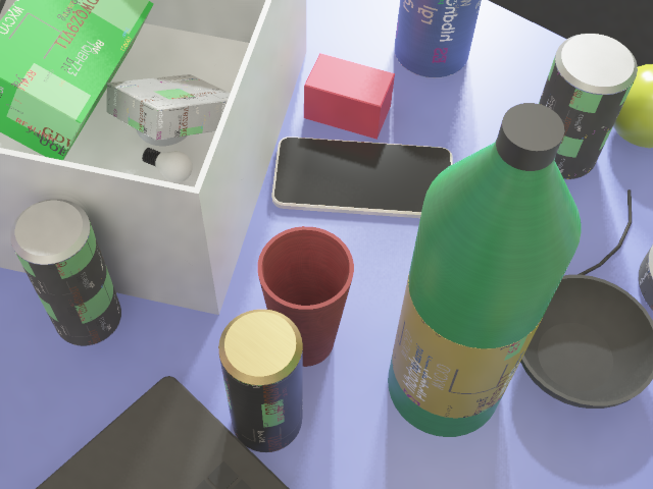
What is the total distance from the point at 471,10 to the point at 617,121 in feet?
0.539

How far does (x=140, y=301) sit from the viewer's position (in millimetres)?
720

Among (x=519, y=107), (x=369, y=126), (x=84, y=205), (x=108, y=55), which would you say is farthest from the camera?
(x=369, y=126)

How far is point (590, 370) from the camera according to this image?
2.272 ft

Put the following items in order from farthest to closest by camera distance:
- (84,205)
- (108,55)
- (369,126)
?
(369,126), (108,55), (84,205)

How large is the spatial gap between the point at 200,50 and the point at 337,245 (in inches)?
13.21

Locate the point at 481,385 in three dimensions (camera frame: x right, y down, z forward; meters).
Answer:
(0.102, 0.093, 0.583)

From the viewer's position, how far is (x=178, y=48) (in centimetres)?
86.6

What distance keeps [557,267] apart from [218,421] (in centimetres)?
29.9

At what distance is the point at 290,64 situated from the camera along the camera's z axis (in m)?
0.798

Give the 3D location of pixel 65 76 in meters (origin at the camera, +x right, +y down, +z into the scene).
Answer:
(-0.205, -0.132, 0.694)

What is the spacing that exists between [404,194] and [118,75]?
30.0cm

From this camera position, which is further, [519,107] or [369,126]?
[369,126]

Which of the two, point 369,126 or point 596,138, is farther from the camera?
point 369,126

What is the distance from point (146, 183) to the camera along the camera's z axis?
0.575 metres

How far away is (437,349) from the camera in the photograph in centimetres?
55.4

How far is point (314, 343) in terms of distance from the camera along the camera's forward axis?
25.60 inches

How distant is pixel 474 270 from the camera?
46.7cm

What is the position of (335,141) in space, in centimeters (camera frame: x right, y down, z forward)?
(0.8, -9.4, 80.2)

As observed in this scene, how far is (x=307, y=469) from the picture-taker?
649 millimetres

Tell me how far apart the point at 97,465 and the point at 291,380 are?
6.95 inches

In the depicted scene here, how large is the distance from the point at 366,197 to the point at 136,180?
252mm

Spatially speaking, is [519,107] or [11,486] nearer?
[519,107]
